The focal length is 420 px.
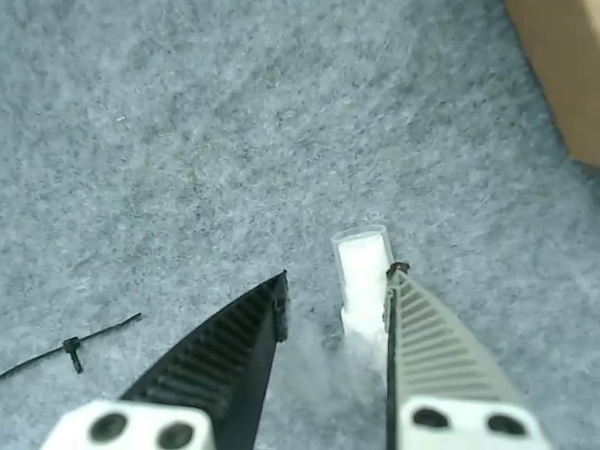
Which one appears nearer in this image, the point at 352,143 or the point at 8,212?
the point at 352,143

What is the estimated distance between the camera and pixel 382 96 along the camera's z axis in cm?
12.6

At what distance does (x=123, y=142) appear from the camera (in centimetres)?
14.2

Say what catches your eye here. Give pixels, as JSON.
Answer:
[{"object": "black cable tie", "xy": [70, 352]}]

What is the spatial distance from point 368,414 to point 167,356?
0.302ft

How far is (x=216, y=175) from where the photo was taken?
14.1 centimetres

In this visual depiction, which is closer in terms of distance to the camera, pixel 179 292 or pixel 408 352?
pixel 408 352

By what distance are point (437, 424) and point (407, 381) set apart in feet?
0.043

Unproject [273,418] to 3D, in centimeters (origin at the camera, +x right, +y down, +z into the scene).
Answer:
(-1.0, 7.5, 16.4)

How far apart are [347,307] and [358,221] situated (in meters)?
0.030

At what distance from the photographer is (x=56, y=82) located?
140 mm

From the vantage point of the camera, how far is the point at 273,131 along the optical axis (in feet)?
0.439

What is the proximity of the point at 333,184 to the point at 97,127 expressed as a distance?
0.266 ft

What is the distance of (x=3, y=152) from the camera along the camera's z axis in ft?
0.494

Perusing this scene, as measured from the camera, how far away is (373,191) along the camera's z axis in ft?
0.442

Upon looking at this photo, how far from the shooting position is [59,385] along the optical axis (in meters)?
0.176

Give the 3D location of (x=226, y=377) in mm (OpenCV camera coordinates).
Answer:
(-16, 33, 93)
